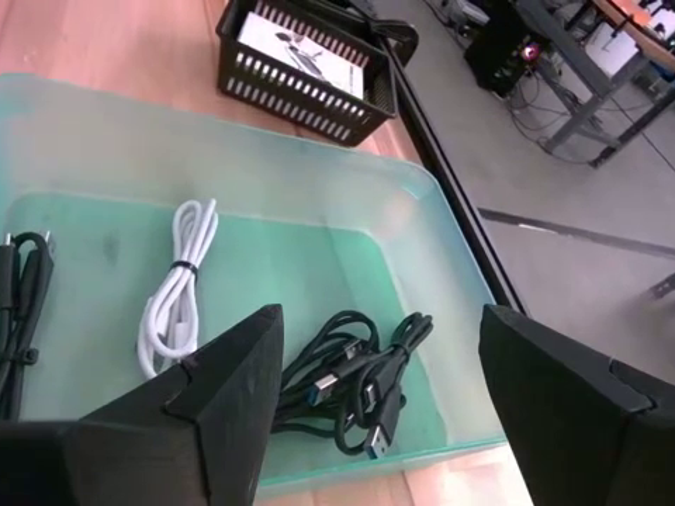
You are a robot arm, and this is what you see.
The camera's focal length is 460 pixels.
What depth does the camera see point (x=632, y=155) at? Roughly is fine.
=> approximately 365 centimetres
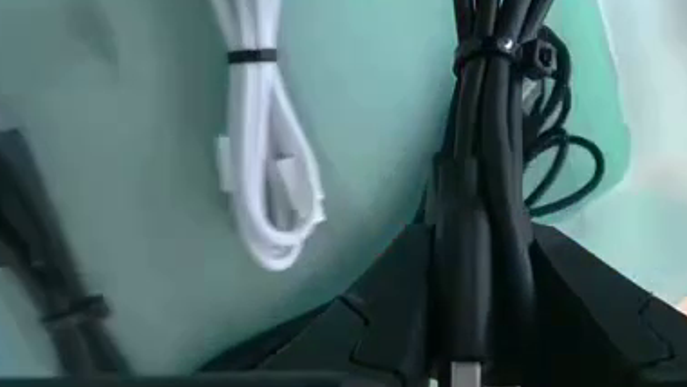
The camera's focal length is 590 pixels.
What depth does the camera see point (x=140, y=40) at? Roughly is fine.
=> approximately 17 centimetres
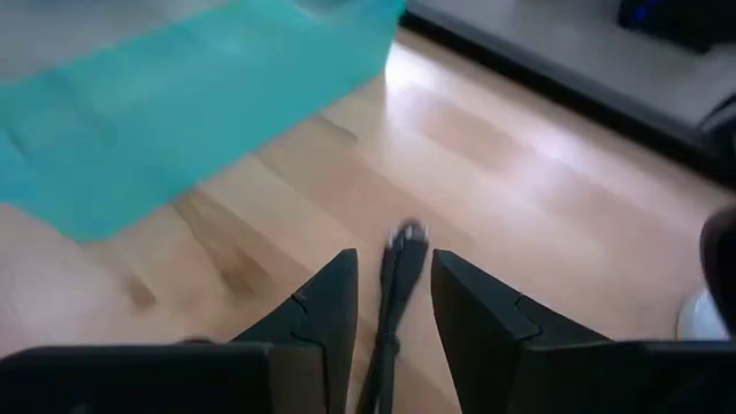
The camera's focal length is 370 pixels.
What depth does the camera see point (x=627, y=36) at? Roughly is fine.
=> approximately 203 centimetres
